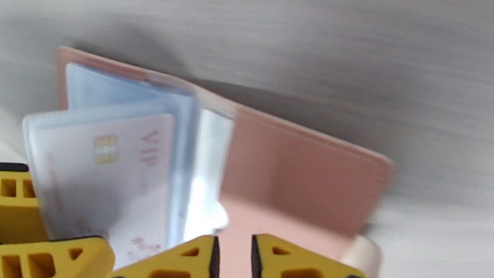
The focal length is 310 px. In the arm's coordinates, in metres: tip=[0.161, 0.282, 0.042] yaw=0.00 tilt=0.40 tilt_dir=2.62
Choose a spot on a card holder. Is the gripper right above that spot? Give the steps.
Card holder: at (300, 185)
Going straight down, the gripper lands at: (272, 199)
Gap right in the image ≈ 0.011 m
Gap up in the image ≈ 0.009 m
Image right, in the arm's axes = (cos(yaw), sin(yaw)) = (cos(0.00), sin(0.00)) = (1.000, 0.000)
Image up, in the arm's axes = (-sin(yaw), cos(yaw)) = (0.000, 1.000)
Move = gap right × image right + gap up × image up = 0.011 × (1.000, 0.000) + 0.009 × (0.000, 1.000) = (0.011, 0.009) m
New position = tip + move = (0.161, 0.282) + (0.011, 0.009) = (0.172, 0.291) m
Length of the move = √(0.011² + 0.009²) = 0.014 m
Lined up (within 0.02 m)? 0.014 < 0.02, so yes
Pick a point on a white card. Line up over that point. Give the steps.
White card: at (101, 174)
Going straight down, the gripper lands at: (272, 199)
Gap right in the image ≈ -0.054 m
Gap up in the image ≈ 0.019 m
Image right, in the arm's axes = (cos(yaw), sin(yaw)) = (cos(0.00), sin(0.00)) = (1.000, 0.000)
Image up, in the arm's axes = (-sin(yaw), cos(yaw)) = (0.000, 1.000)
Move = gap right × image right + gap up × image up = -0.054 × (1.000, 0.000) + 0.019 × (0.000, 1.000) = (-0.054, 0.019) m
New position = tip + move = (0.161, 0.282) + (-0.054, 0.019) = (0.107, 0.301) m
Length of the move = √((-0.054)² + 0.019²) = 0.057 m
Lined up to begin with (within 0.02 m)? 0.057 ≥ 0.02, so no
